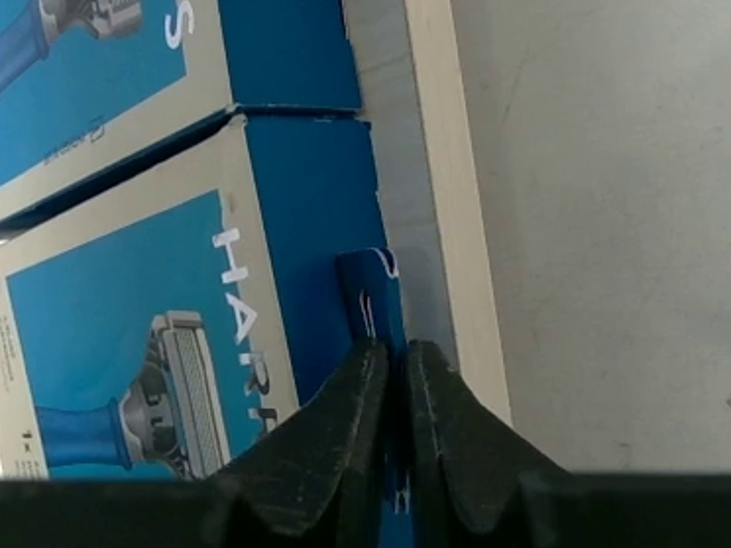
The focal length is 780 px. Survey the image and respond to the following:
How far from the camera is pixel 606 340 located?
20.2cm

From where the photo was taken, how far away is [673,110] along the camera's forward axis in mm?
180

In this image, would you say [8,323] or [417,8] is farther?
[8,323]

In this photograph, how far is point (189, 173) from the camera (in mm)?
163

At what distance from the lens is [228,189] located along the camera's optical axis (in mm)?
154

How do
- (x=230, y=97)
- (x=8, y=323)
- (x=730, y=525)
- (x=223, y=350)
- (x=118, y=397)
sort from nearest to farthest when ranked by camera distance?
1. (x=730, y=525)
2. (x=230, y=97)
3. (x=223, y=350)
4. (x=118, y=397)
5. (x=8, y=323)

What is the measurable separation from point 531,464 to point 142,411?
0.14 metres

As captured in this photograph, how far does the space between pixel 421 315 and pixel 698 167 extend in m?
0.08

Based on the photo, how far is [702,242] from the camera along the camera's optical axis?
179 mm

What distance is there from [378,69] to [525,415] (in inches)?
4.51

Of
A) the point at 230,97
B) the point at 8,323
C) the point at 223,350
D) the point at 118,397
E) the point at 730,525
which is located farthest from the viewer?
the point at 8,323

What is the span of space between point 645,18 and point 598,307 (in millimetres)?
74

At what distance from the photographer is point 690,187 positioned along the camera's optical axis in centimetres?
17.9

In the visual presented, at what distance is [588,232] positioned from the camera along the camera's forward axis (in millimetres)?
202

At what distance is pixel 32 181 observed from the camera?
0.22m

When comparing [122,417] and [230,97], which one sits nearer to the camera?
[230,97]

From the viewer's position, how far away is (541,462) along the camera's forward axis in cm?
8.8

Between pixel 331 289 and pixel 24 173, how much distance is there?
115 millimetres

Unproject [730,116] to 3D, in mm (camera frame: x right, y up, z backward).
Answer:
(83, 36, -170)

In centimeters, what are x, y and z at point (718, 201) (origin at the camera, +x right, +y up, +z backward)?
(8.2, 1.7, -17.5)

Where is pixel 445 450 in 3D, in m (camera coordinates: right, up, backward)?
(0.009, -0.020, -0.089)

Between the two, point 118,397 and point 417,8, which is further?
point 118,397

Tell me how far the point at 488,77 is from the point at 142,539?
0.654 feet
